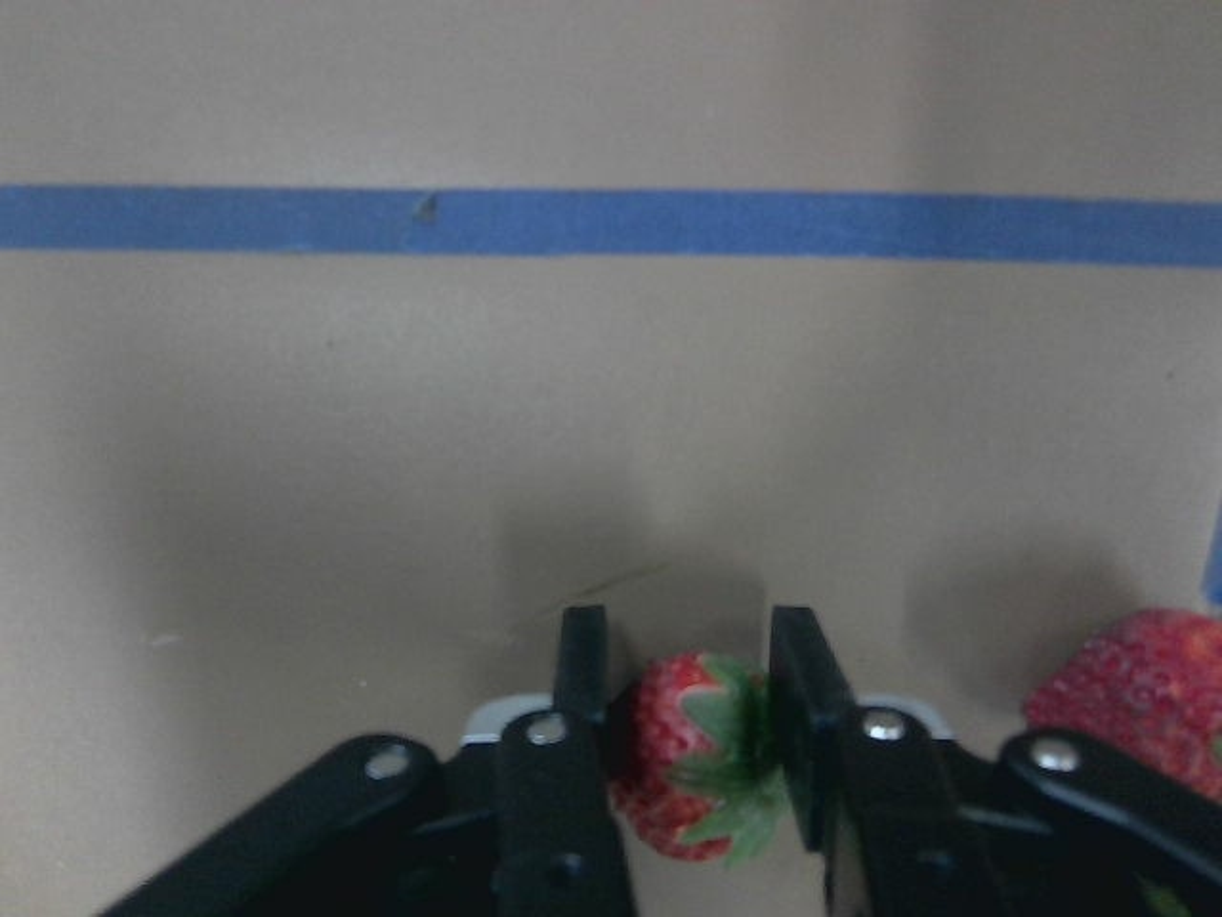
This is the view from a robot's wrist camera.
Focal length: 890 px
Question: open gripper how much for the strawberry near column 697, row 788? Report lengths in cm. Leave out the unit.
Answer: 2.3

